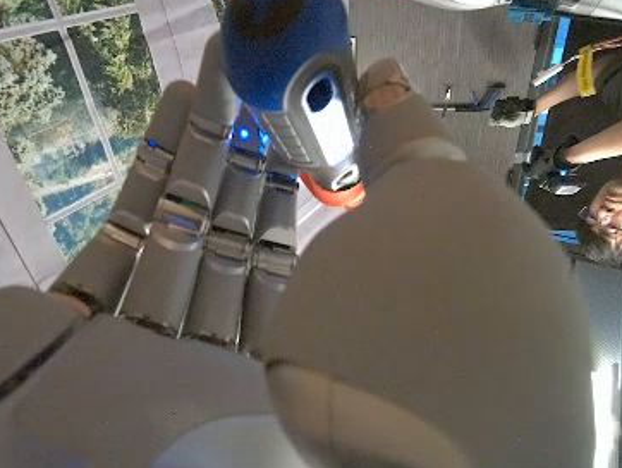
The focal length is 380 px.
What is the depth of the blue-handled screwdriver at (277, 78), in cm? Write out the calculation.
True size ≈ 3.1 cm
Edges: (228, 82), (354, 73)
Apparent size = √((354 − 228)² + (82 − 73)²) = 126 px
Depth = focal length × true size ÷ apparent size = 380 × 3.1 ÷ 126 = 9.3 cm
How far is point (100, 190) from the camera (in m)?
0.55
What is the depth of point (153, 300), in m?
0.10
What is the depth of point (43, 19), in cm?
45.4
